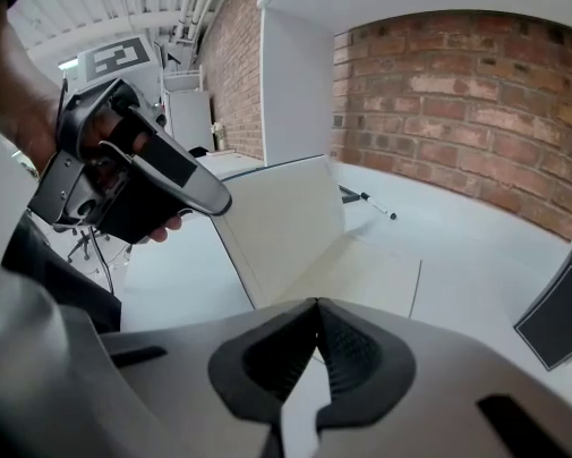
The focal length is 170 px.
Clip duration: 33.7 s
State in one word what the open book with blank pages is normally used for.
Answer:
Writing
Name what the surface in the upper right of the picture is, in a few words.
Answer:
A red brick wall
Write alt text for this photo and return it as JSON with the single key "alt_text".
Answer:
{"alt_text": "Wide-angle view past black gripper fingers of an open blank notebook on a white surface, with a hand holding another gripper device at the left and brick walls behind."}
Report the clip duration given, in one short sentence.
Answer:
The clip duration is 33.7 s.
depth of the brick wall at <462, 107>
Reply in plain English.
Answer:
The brick wall at <462, 107> lies at roughly 20.8 centimeters from the camera.
